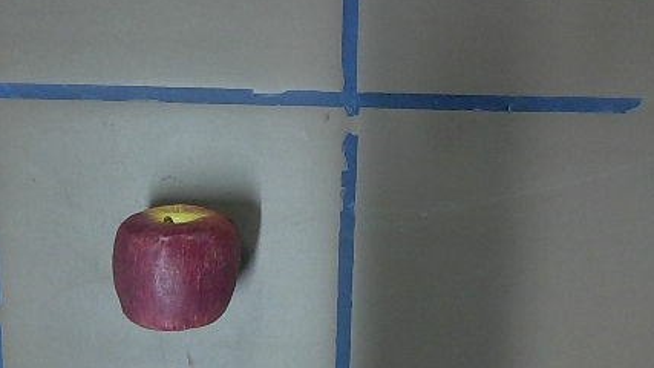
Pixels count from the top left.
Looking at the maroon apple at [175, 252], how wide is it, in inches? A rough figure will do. 3 in
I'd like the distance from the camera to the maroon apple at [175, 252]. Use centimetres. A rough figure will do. 40 cm
